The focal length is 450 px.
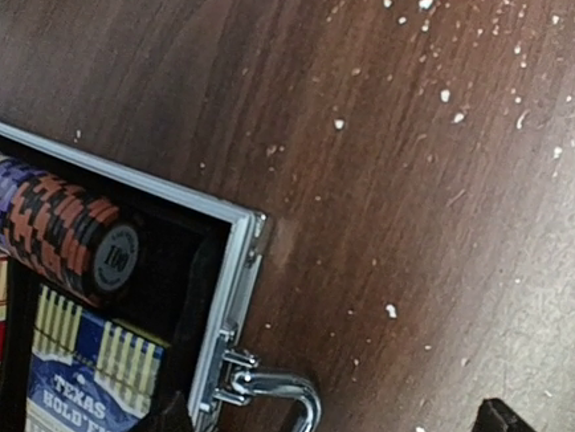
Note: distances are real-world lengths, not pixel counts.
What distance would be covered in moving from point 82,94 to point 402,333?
7.06 inches

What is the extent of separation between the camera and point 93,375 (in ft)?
0.528

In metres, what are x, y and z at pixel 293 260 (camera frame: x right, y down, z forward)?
(0.002, 0.017, 0.169)

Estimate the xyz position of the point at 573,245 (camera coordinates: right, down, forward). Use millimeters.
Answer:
(105, 12, 142)

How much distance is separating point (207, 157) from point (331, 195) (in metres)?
0.053

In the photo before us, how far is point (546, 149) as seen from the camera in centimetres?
14.5

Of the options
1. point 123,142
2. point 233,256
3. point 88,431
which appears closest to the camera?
point 233,256

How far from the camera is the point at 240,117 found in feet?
0.576

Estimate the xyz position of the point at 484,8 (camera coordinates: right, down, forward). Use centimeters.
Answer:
(7.7, -8.2, 15.2)

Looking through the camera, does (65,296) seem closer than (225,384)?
No

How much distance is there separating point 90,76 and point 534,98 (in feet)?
0.649

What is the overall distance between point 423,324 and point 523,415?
57 mm

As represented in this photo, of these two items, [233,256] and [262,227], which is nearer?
[233,256]

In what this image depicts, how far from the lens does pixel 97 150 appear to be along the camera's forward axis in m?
0.194

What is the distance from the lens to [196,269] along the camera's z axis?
138 mm

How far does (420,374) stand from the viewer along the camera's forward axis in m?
0.155

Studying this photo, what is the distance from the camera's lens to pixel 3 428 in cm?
18.7

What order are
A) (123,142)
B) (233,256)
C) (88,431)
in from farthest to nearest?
(123,142) → (88,431) → (233,256)

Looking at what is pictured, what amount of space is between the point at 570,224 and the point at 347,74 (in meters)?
0.103

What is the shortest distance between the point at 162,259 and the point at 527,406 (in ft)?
0.508

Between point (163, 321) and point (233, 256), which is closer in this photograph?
point (233, 256)

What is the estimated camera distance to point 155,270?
0.174 meters

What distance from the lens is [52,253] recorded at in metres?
0.145
